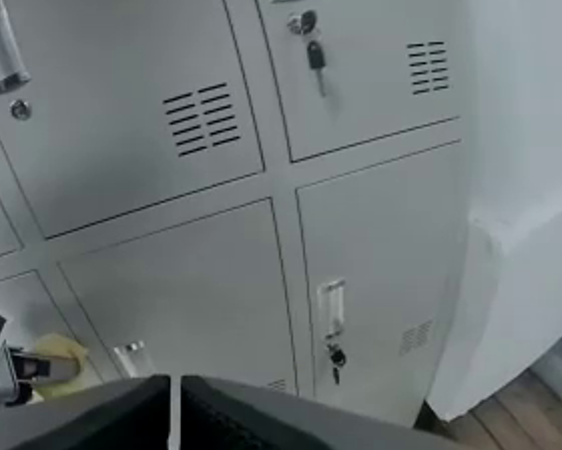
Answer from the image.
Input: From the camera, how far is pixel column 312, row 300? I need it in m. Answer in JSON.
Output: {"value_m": 0.437}
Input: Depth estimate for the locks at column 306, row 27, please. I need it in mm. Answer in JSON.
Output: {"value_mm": 271}
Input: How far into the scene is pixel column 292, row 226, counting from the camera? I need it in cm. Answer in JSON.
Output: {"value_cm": 37.8}
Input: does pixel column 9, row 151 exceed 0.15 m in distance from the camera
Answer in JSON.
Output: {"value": true}
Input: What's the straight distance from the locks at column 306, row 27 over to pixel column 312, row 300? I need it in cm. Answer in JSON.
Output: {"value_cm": 33.6}
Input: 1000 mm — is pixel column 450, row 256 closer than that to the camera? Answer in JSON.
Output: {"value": true}
